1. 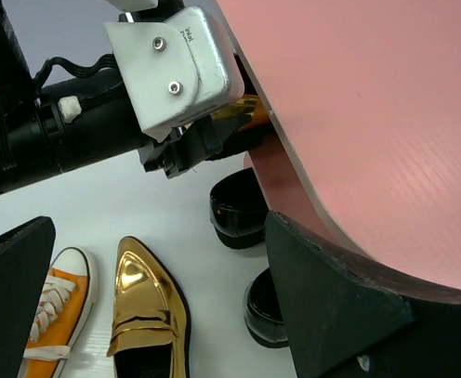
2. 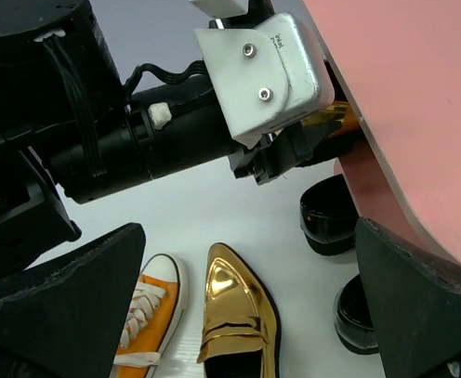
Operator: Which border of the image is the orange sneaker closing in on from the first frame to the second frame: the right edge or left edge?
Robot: Right edge.
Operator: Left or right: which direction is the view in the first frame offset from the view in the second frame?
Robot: Right.
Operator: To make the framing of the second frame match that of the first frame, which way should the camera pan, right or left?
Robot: Right.
